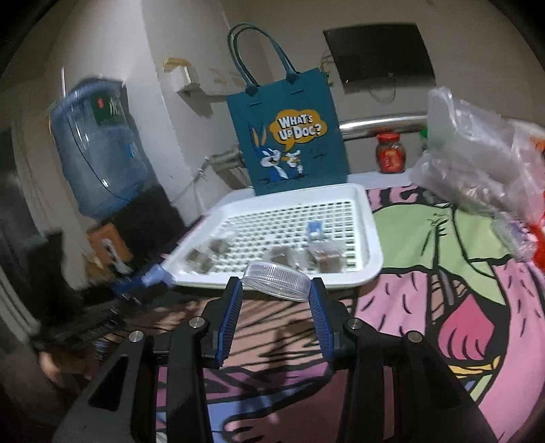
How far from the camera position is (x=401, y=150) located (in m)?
0.425

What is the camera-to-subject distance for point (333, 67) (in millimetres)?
1175

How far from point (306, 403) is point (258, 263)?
124mm

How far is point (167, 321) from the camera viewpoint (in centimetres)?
24.7

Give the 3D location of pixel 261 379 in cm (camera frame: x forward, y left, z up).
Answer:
(15.2, 1.1, -13.4)

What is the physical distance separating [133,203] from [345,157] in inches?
22.18

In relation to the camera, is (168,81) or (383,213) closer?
(383,213)

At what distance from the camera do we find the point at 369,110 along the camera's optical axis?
1.281m

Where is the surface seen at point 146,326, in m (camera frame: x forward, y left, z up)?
(0.243, 0.189, -0.145)

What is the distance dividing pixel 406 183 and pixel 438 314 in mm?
350

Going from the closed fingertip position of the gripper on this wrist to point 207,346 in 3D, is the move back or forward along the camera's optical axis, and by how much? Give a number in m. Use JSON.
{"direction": "back", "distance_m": 0.063}

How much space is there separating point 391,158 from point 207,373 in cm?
55.9

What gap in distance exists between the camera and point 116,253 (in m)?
0.437

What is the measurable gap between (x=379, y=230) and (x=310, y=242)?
11.0 centimetres

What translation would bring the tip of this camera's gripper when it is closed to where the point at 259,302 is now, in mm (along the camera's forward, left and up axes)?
(111, 19, -52)

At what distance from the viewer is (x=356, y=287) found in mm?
215

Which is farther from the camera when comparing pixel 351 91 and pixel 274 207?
pixel 351 91

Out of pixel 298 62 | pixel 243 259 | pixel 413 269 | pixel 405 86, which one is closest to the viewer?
pixel 413 269

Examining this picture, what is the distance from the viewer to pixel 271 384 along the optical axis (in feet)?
0.478

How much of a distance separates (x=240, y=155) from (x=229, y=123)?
0.927ft

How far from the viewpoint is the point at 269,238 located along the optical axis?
0.342 metres

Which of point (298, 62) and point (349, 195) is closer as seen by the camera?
point (349, 195)

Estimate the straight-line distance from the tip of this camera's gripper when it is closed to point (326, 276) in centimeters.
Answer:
8.4

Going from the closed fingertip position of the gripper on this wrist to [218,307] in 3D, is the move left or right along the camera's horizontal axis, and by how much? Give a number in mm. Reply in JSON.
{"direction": "left", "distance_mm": 26}

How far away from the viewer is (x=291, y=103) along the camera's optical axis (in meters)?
0.442

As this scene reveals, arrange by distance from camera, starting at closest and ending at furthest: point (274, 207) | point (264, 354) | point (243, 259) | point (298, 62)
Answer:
1. point (264, 354)
2. point (243, 259)
3. point (274, 207)
4. point (298, 62)

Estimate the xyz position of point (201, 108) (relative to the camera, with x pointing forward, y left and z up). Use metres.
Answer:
(0.625, 0.259, 0.426)
